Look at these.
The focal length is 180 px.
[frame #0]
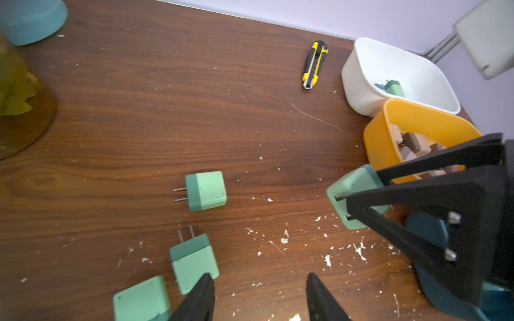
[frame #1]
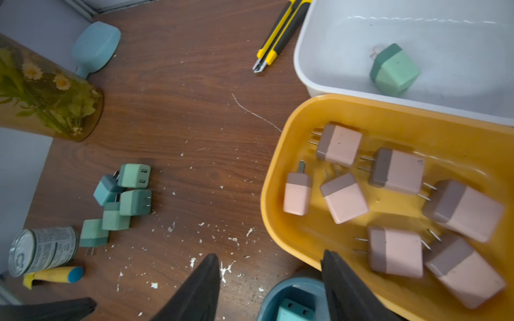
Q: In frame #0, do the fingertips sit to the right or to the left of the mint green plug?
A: Right.
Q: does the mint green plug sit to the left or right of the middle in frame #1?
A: Right.
